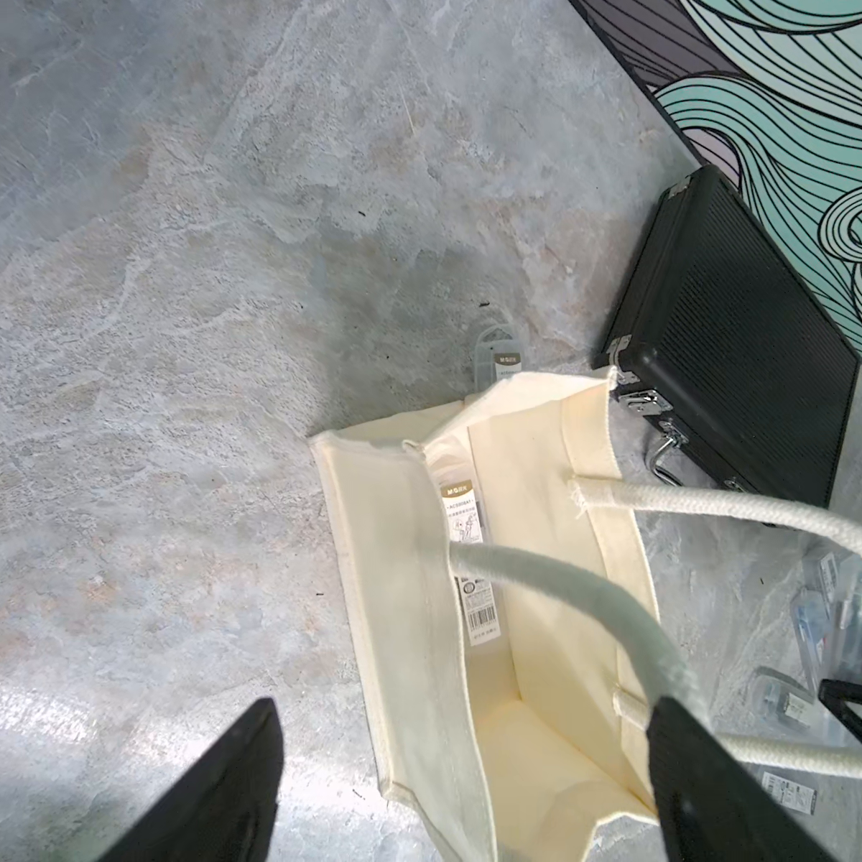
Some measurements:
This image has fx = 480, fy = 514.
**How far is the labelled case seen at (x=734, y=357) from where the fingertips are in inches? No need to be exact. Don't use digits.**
Eighteen inches

